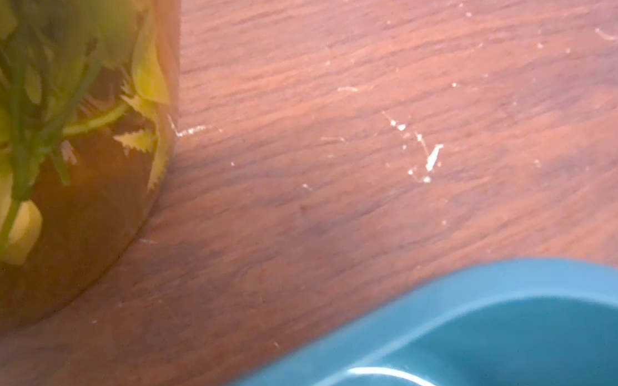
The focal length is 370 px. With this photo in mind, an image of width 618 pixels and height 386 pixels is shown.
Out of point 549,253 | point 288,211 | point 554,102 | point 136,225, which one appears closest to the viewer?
point 136,225

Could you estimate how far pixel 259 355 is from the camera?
0.349 ft

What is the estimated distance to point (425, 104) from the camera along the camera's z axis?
153mm

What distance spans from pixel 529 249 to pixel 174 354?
12.4 centimetres

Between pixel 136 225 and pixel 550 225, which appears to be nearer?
pixel 136 225

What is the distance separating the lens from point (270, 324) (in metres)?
0.111

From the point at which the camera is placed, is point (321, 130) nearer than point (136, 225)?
No

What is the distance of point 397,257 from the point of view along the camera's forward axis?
0.131 m

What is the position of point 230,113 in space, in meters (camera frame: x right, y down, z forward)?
(-0.028, -0.025, 0.130)

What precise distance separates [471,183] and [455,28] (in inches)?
2.40

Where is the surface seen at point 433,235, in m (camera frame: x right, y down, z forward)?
(0.040, 0.014, 0.137)

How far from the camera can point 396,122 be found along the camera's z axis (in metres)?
0.147

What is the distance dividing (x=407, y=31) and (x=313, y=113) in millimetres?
52

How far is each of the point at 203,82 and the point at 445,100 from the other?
3.52 inches

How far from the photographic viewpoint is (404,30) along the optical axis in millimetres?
162

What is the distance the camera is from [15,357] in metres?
0.085

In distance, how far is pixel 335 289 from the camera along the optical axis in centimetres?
12.1

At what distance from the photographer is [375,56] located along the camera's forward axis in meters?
0.154

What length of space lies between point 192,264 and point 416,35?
0.392ft

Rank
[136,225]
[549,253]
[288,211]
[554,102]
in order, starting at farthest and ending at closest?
1. [554,102]
2. [549,253]
3. [288,211]
4. [136,225]

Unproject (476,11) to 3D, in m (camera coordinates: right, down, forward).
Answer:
(0.063, -0.066, 0.175)

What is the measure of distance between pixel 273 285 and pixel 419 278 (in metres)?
0.049

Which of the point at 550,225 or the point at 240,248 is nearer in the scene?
the point at 240,248
